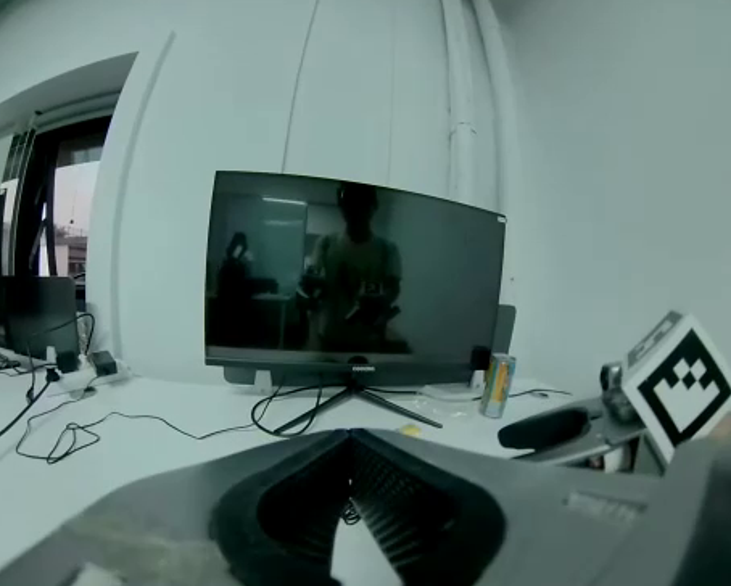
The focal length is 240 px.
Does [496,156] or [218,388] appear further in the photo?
[496,156]

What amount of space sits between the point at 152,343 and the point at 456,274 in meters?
0.796

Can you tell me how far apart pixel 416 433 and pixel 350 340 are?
0.221 m

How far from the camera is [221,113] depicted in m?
0.527

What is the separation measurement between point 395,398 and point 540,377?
1.931 ft

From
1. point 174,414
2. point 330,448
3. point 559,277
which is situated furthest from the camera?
point 559,277

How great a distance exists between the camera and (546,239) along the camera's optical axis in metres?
0.767

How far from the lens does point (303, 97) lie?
58.9 centimetres

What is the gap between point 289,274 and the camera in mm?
413

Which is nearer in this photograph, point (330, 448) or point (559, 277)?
point (330, 448)

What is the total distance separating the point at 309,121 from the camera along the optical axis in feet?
1.976

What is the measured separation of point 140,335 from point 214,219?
456 millimetres

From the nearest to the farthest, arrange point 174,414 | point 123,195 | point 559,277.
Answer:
point 174,414
point 123,195
point 559,277

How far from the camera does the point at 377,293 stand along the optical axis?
0.456 m

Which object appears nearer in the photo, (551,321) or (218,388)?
(218,388)

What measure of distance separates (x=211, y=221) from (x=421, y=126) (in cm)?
68.7

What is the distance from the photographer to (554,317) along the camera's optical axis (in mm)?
726

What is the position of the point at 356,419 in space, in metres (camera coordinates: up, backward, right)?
(-0.256, -0.456, -0.014)

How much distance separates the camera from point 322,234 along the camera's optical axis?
1.383 ft

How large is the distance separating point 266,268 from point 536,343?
909 mm

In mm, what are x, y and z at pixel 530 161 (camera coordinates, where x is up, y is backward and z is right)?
(489, -770, 622)

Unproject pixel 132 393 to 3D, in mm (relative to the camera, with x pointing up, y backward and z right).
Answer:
(-219, -367, -504)

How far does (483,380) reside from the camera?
0.665 metres
